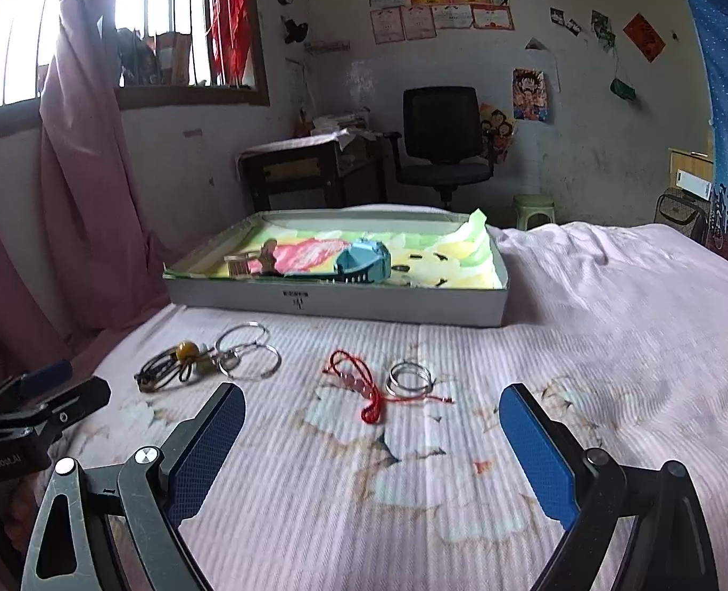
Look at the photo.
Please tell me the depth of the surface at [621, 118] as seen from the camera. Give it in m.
1.53

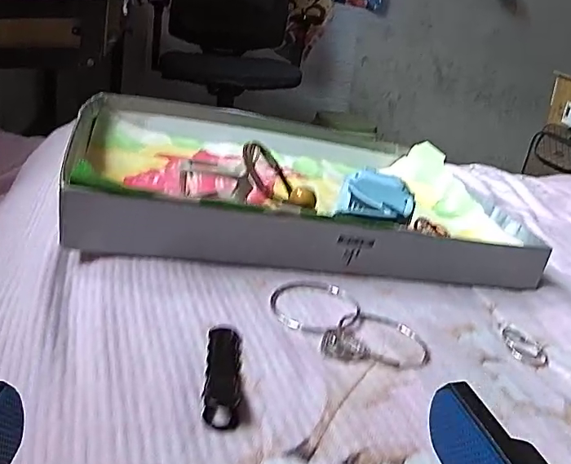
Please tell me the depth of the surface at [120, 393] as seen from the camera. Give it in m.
0.17

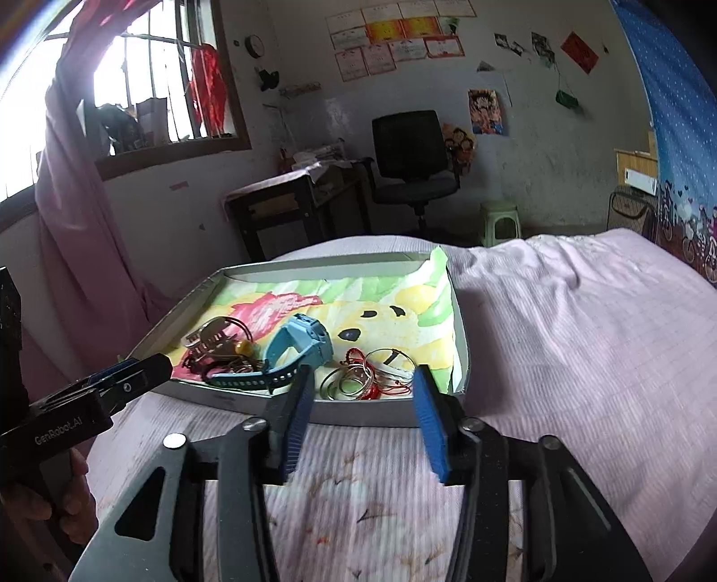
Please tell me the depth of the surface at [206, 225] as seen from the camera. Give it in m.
0.93

